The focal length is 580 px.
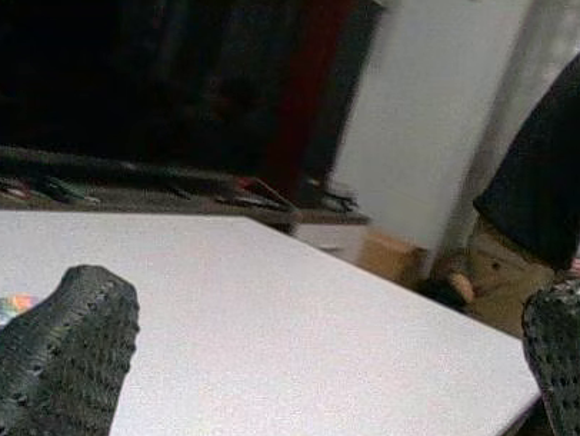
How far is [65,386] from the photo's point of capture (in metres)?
0.07

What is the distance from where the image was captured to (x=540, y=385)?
9.6cm

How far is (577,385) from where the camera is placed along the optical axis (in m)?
0.08

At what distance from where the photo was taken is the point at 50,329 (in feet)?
0.24

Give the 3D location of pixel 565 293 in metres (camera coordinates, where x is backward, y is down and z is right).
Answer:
(-0.093, 0.012, 0.044)

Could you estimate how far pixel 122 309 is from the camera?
91mm

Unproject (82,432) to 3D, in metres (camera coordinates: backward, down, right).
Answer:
(-0.075, 0.029, -0.028)

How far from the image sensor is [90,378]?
0.08 metres

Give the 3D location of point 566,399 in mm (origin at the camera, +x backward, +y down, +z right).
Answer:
(-87, 28, 42)

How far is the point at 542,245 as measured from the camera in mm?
1137

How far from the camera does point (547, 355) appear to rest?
0.09 meters

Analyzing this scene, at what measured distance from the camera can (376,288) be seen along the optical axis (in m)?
0.96
